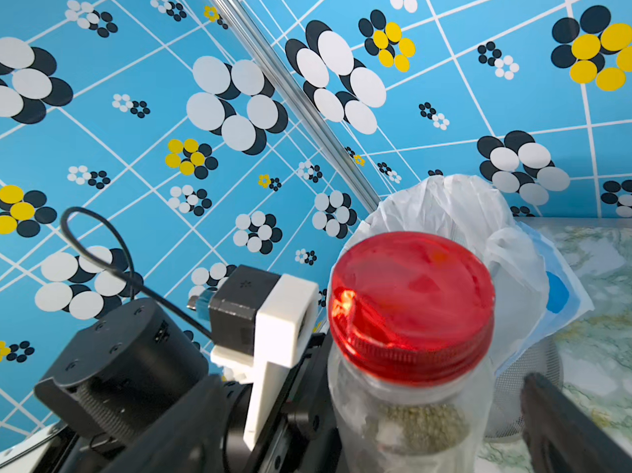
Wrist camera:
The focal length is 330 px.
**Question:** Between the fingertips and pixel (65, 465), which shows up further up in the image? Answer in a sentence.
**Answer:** The fingertips are further up in the image.

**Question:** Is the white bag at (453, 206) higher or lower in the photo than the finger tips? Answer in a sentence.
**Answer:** The white bag at (453, 206) is higher in the photo.

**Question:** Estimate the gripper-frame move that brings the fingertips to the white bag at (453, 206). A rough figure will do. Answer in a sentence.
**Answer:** Move 12 centimetres right, 11 centimetres down and 34 centimetres forward.

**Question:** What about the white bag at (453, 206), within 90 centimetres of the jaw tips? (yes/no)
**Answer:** yes

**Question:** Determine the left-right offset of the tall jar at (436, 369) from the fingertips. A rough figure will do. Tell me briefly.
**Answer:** Probably 2 centimetres right.

